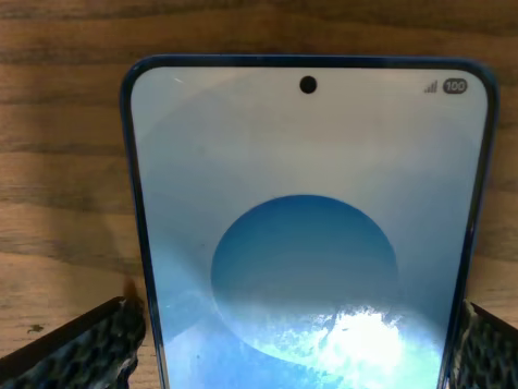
the phone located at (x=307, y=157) alignment move from the tool axis (cm; count right and down as positive): [0.4, -4.7]
